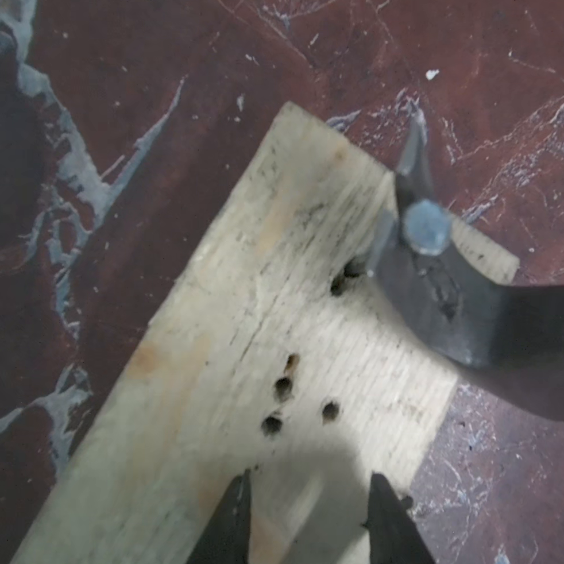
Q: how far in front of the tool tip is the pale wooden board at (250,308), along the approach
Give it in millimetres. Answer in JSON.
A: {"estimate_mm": 24}
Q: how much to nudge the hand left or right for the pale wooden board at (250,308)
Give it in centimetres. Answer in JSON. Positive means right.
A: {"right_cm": -1.5}
